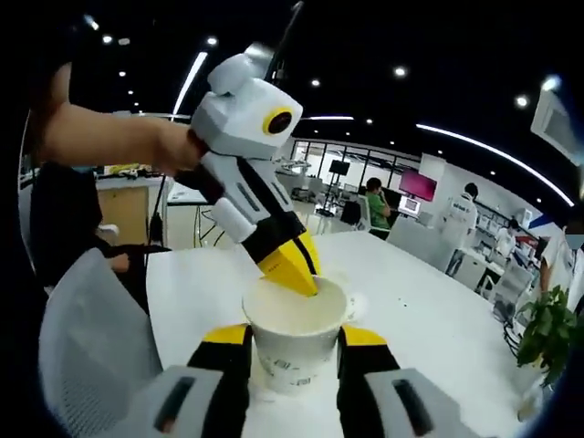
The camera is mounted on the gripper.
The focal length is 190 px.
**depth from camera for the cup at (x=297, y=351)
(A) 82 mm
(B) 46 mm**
A

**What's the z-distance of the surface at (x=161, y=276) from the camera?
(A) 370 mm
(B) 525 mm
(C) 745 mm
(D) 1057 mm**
A

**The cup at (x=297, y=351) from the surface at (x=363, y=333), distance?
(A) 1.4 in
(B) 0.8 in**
A

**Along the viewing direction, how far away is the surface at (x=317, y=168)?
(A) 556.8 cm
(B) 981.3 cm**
A

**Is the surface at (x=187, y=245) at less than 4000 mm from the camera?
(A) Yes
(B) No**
A

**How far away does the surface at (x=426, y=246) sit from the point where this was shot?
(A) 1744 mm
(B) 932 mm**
B

